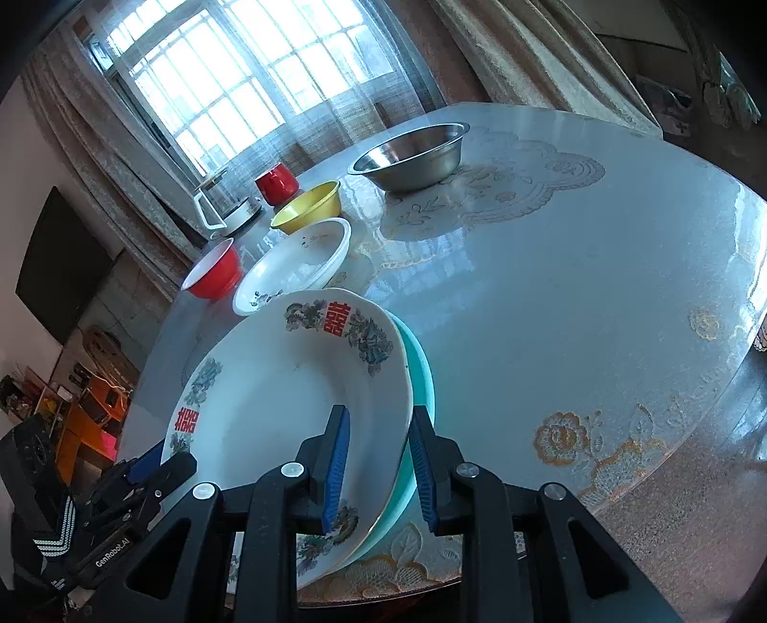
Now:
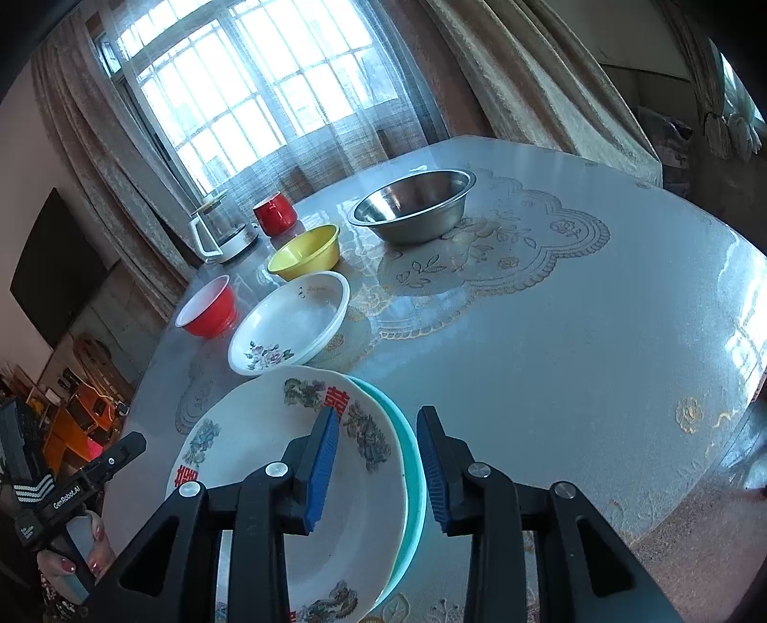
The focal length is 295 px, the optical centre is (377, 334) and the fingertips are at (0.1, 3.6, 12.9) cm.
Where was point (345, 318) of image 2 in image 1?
[347, 256]
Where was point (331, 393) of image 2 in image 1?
[332, 308]
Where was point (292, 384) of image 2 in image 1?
[294, 308]
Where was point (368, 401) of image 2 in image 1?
[369, 305]
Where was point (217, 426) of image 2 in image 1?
[219, 363]
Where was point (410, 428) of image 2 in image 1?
[411, 334]
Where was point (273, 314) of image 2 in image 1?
[277, 265]
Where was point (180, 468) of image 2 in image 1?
[180, 411]
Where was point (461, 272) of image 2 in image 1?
[459, 207]
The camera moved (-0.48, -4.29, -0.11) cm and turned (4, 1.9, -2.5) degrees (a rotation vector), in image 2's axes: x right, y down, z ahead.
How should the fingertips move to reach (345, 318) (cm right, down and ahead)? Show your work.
Same point in image 1: (347, 256)
Lens distortion: small
With the camera's turn undone = (347, 256) rotated by (-4, -1.9, 2.5) degrees = (341, 276)
Parallax in y = 276 − 318 = -42 px
Pixels from centre = 276 − 334 = -58 px
Depth = (focal length × move down − pixels from centre × move ahead) / parallax = (295 × (-4.29) − (-58) × (-0.11)) / (-42) = (-1265.55 − 6.38) / (-42) = -1271.93 / (-42) = 30.3 cm
Right of the camera = (x − centre x) × depth / focal length = (345 − 377) × 30.3 / 295 = -3.3 cm
Down from the camera = (y − centre y) × depth / focal length = (318 − 334) × 30.3 / 295 = -1.6 cm
From the fingertips = (right, down, depth) − fingertips = (-3.3, -1.6, 30.3) − (0.1, 3.6, 12.9) = (-3.4, -5.2, 17.4) cm
Would closing now pinch that exact spot? no
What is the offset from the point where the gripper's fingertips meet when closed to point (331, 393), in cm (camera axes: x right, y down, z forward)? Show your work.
Same point in image 1: (332, 308)
Lens distortion: small
With the camera's turn undone = (332, 308) rotated by (-4, -1.9, 2.5) degrees = (323, 326)
Parallax in y = 326 − 393 = -67 px
Pixels from centre = 326 − 334 = -8 px
Depth = (focal length × move down − pixels from centre × move ahead) / parallax = (295 × (-4.29) − (-8) × (-0.11)) / (-67) = (-1265.55 − 0.88) / (-67) = -1266.43 / (-67) = 18.9 cm
Right of the camera = (x − centre x) × depth / focal length = (331 − 377) × 18.9 / 295 = -2.9 cm
Down from the camera = (y − centre y) × depth / focal length = (393 − 334) × 18.9 / 295 = 3.8 cm
From the fingertips = (right, down, depth) − fingertips = (-2.9, 3.8, 18.9) − (0.1, 3.6, 12.9) = (-3.0, 0.2, 6.0) cm
Would closing now pinch that exact spot? no
